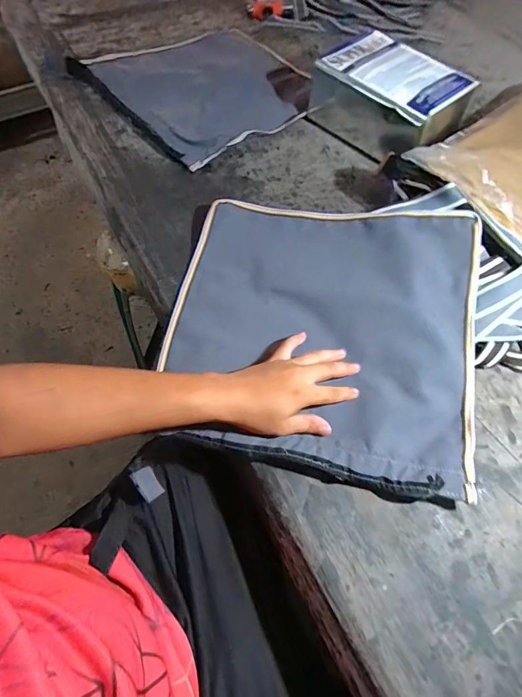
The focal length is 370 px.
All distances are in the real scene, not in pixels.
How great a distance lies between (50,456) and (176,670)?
3.255 feet

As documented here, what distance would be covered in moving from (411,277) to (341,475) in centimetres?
26.2

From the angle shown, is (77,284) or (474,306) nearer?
(474,306)

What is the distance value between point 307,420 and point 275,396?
52 mm

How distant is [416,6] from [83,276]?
4.663ft

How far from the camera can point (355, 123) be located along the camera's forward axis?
0.707 m

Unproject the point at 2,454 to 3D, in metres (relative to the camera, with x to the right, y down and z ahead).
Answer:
(-0.225, 0.092, 0.327)

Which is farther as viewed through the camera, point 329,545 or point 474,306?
point 474,306

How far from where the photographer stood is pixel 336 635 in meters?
0.356

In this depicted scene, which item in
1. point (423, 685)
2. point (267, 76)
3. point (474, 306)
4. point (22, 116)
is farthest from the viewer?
point (22, 116)

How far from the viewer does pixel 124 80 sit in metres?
0.752

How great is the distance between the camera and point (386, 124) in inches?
25.31

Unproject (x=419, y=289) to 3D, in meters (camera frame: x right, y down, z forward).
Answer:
(0.200, -0.074, 0.472)

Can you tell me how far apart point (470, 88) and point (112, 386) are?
697 mm

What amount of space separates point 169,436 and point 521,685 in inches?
15.44

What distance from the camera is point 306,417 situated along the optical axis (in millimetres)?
409

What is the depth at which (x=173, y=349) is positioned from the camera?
469 millimetres

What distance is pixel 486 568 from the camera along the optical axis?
0.370m

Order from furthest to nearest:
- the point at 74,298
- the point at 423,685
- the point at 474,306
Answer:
the point at 74,298
the point at 474,306
the point at 423,685

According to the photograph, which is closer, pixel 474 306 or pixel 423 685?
pixel 423 685

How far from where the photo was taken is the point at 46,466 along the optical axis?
3.698 ft

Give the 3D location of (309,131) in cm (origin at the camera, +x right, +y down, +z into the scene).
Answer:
(9.3, -41.6, 71.9)

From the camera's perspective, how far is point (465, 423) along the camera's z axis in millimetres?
416
